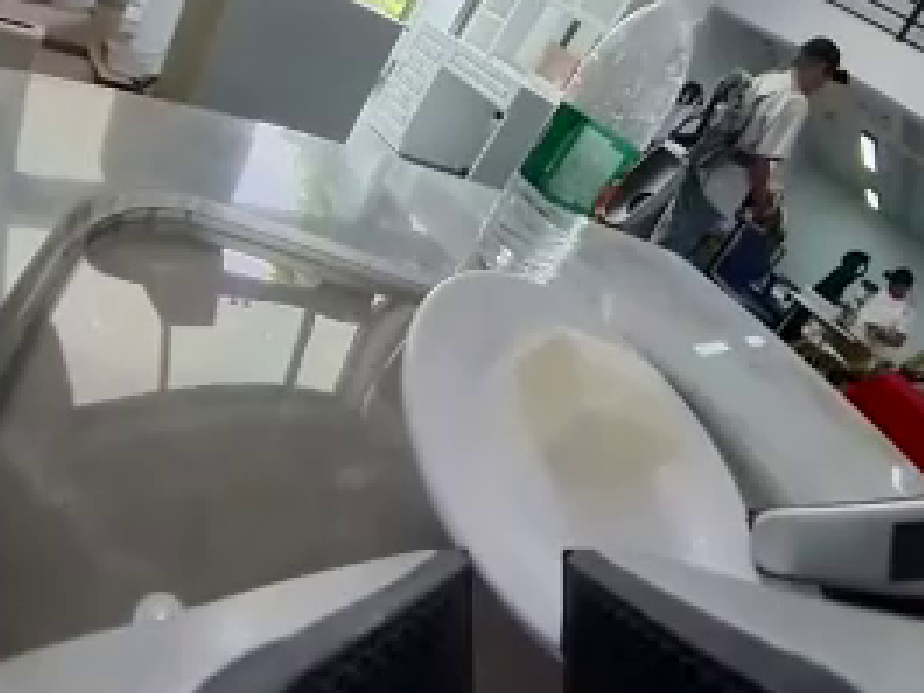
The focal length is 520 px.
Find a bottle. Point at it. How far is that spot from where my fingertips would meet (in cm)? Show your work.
Where the fingertips would meet: pixel (554, 528), depth ≈ 11.0 cm
Bottle: pixel (617, 106), depth ≈ 30.8 cm
Ahead = object depth − fingertip depth = 30.8 − 11.0 = 19.8 cm
Right of the fingertips ≈ 5.2 cm
Down from the fingertips ≈ -16.3 cm
Total distance = √(ahead² + right² + down²) = √(19.8² + 5.2² + (-16.3)²) = 26.2 cm
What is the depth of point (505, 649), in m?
0.132
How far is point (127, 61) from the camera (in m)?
1.563
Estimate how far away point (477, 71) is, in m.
2.816
